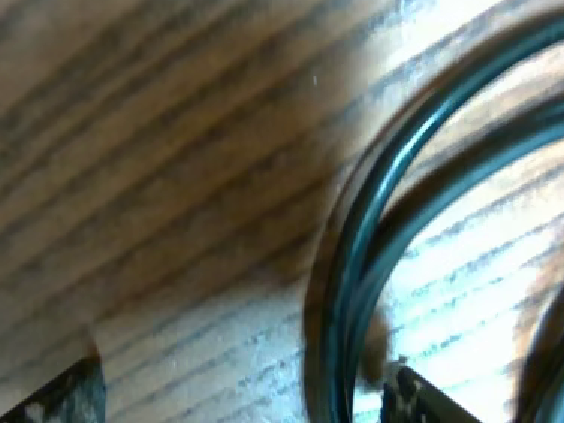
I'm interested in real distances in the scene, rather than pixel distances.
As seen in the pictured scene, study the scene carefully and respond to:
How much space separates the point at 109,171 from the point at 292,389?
56mm

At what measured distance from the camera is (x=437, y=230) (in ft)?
0.29

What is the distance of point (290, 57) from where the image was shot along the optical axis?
0.248ft

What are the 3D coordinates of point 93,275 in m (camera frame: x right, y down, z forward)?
(-0.034, 0.012, 0.085)

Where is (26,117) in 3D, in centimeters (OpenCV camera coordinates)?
(-4.0, -1.5, 7.4)

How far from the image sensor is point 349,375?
9.7 centimetres

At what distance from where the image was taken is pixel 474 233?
0.09 meters

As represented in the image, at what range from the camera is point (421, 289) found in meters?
0.09

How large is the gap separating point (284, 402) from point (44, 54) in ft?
0.26

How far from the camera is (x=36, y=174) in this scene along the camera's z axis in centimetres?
7.7

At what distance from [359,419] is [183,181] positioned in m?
0.06

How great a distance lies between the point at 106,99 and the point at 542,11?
6.9 centimetres

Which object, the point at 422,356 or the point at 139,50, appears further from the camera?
the point at 422,356

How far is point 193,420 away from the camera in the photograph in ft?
0.33

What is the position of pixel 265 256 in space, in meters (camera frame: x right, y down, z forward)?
(-0.003, 0.008, 0.087)

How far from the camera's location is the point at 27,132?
0.07 m

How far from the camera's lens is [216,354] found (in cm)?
9.4

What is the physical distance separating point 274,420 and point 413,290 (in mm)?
40

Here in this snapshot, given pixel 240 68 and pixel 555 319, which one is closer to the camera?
pixel 240 68

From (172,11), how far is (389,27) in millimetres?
33
